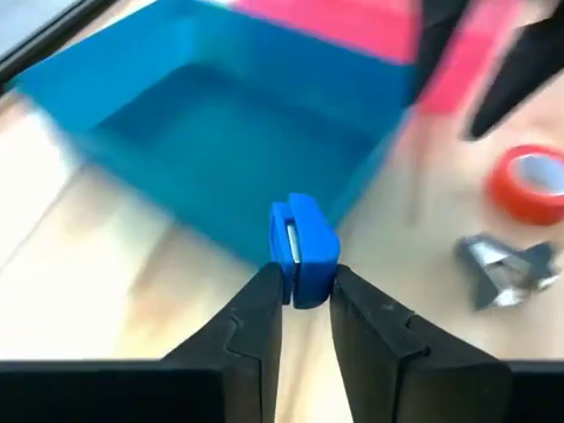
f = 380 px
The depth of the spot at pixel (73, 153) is 12.3 inches.
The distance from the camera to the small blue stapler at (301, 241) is 4.1 inches.
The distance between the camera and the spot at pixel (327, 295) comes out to 4.1 inches.
